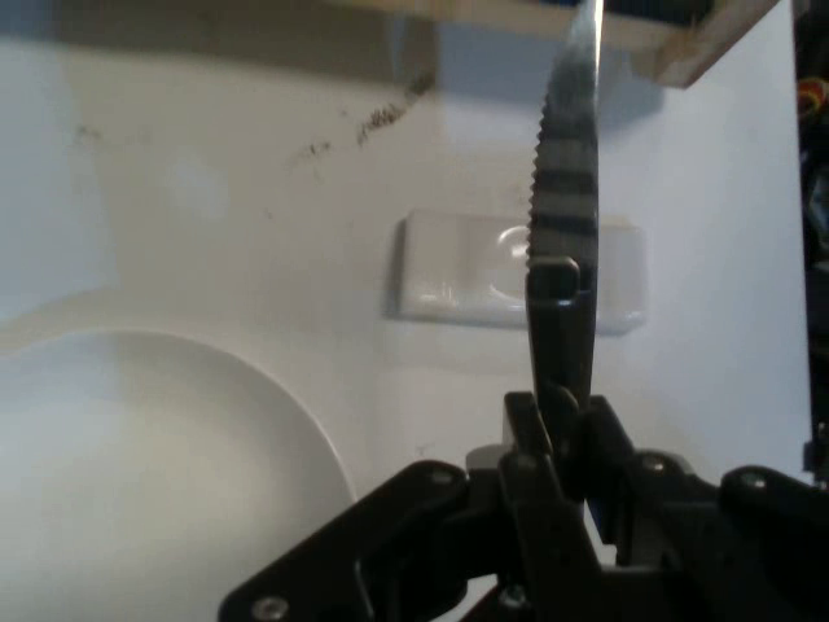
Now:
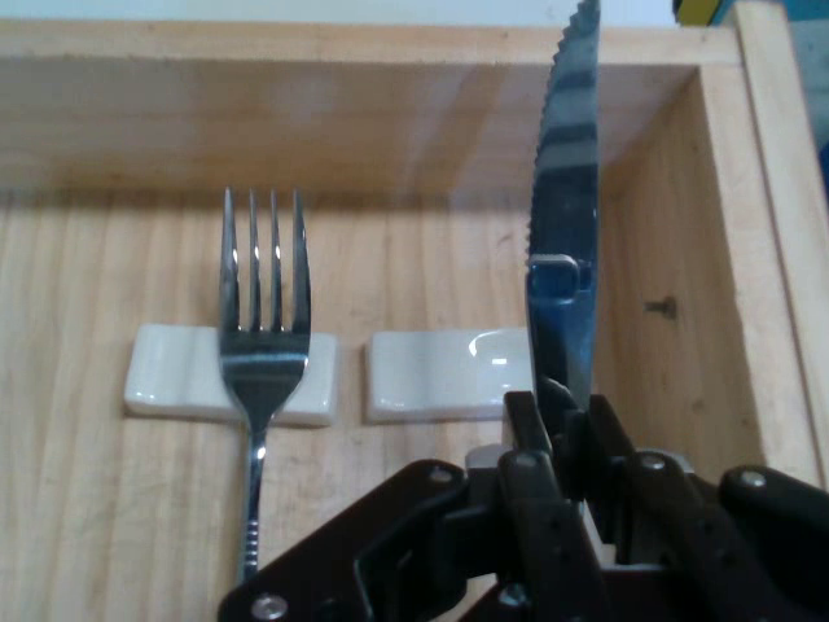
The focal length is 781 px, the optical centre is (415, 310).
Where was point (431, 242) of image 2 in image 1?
out of view
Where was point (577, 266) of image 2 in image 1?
moved
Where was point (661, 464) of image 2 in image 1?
on the gripper
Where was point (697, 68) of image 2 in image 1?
out of view
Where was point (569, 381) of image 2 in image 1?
moved
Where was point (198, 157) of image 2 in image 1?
out of view
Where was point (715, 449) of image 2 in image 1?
out of view
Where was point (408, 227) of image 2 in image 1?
out of view
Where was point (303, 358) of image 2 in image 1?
out of view
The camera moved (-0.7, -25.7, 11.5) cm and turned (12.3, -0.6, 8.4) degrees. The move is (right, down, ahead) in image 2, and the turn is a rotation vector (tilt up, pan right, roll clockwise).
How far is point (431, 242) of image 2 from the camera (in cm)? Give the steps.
Match in image 1: out of view, so can't triangulate
Estimated depth ≈ 32.5 cm
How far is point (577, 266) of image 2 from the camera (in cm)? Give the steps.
Match in image 1: it moved, so can't triangulate
Estimated depth ≈ 17.4 cm
